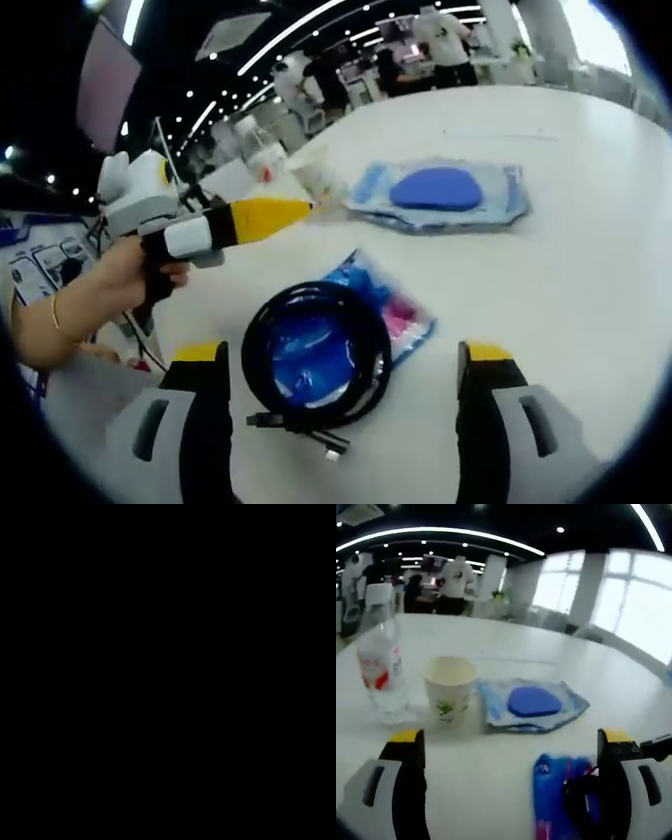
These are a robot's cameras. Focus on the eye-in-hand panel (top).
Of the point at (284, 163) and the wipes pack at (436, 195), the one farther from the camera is the point at (284, 163).
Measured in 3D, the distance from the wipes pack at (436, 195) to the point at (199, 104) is 555.7 cm.
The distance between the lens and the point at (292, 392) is 13.4 cm.
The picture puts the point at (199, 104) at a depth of 344.8 cm.
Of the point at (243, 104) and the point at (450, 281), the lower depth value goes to the point at (450, 281).
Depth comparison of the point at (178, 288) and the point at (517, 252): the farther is the point at (178, 288).
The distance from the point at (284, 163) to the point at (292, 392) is 30.7 cm.
